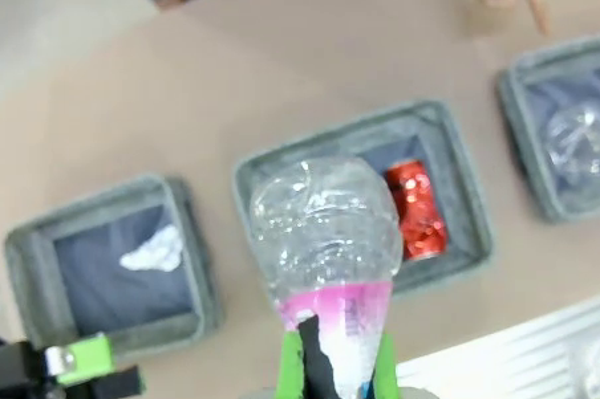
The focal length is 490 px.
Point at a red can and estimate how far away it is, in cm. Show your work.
Location: (422, 224)
Endpoints: (406, 162), (427, 255)
Apparent size = sqrt((427 - 406)^2 + (255 - 162)^2) = 95 px
True size ≈ 11.9 cm
Distance from the camera = focal length * true size / apparent size = 490 * 11.9 / 95 = 61.4 cm
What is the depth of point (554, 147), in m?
0.596
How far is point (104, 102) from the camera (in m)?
0.690
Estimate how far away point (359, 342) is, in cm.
12.5
